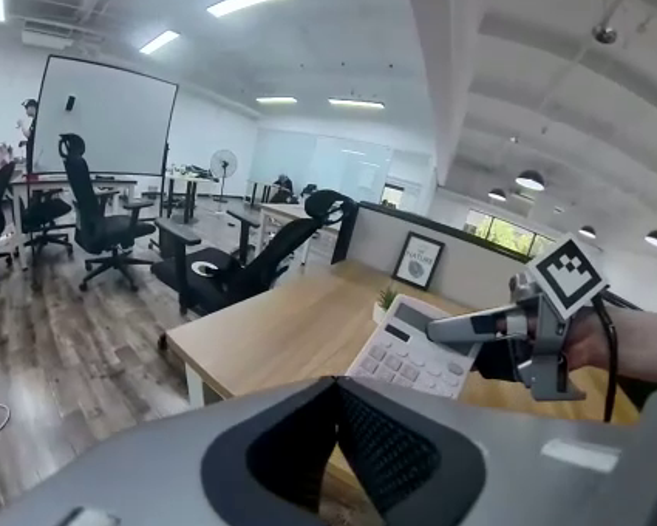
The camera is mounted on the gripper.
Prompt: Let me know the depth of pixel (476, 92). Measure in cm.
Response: Seen from the camera, pixel (476, 92) lies at a depth of 358.0 centimeters.

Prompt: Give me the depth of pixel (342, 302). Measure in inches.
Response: The camera is separated from pixel (342, 302) by 24.7 inches.

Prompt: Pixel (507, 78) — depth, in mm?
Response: The depth of pixel (507, 78) is 2815 millimeters.

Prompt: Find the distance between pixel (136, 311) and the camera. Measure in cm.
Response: Along the camera's viewing axis, pixel (136, 311) is 141.4 centimeters out.

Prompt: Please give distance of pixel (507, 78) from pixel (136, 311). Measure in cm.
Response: The real-world distance between pixel (507, 78) and pixel (136, 311) is approximately 593.7 centimeters.

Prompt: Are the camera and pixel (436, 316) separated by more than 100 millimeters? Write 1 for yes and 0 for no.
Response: 1

